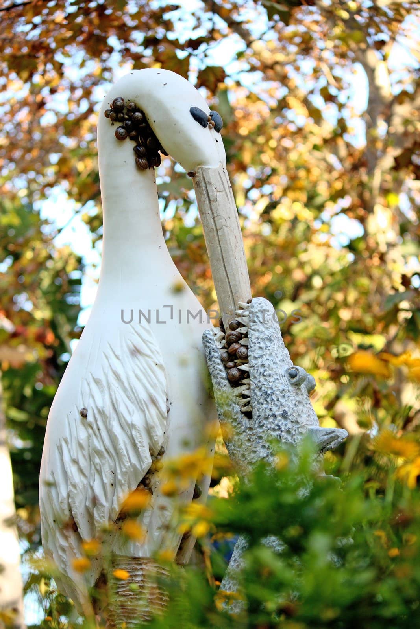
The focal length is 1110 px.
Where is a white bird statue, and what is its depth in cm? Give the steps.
Position in the image: (130, 341)
Edges: (85, 609), (168, 73)
Apparent size = √((168 − 85)² + (609 − 73)²) = 542 px
True size ≈ 95.0 cm
Depth = focal length × true size / apparent size = 1110 × 95.0 / 542 = 194.6 cm
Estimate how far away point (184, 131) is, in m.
2.013
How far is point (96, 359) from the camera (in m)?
1.937
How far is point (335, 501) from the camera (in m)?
1.378
